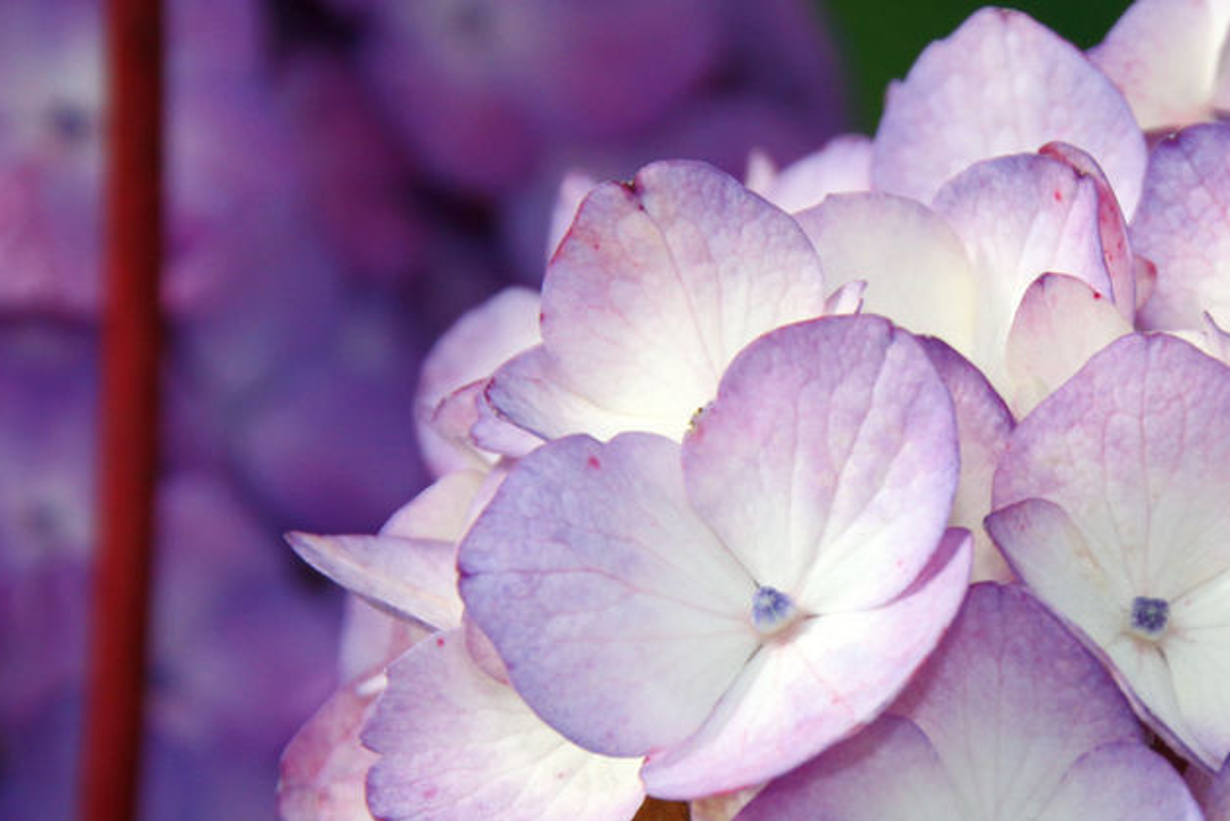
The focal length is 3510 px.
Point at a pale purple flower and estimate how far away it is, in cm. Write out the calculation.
Pixel: (733, 565)
Edges: (521, 692), (954, 424)
Span in the image = sqrt((954 - 521)^2 + (692 - 424)^2) = 509 px
Actual span: about 3.9 cm
Distance = focal length * actual span / span in the image = 3510 * 3.9 / 509 = 26.9 cm
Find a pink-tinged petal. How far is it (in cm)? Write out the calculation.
Pixel: (655, 302)
Edges: (478, 437), (772, 208)
Span in the image = sqrt((772 - 478)^2 + (437 - 208)^2) = 373 px
Actual span: about 3.0 cm
Distance = focal length * actual span / span in the image = 3510 * 3.0 / 373 = 28.2 cm
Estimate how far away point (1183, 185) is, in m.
0.29
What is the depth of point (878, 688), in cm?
26.1
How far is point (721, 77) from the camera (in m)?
0.45
